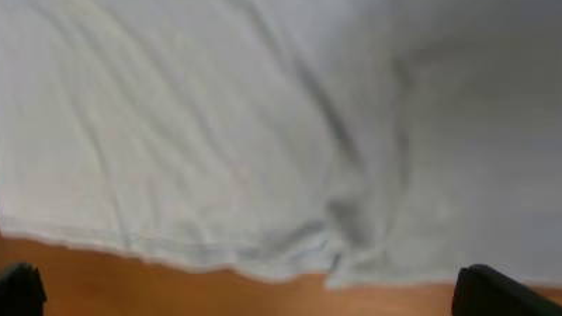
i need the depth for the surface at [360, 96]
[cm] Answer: 25.4 centimeters
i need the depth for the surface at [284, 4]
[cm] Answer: 24.4 centimeters
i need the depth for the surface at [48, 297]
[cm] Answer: 46.8 centimeters
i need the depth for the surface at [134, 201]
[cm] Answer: 35.7 centimeters
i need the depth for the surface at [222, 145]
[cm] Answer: 30.2 centimeters
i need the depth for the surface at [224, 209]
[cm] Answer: 32.8 centimeters
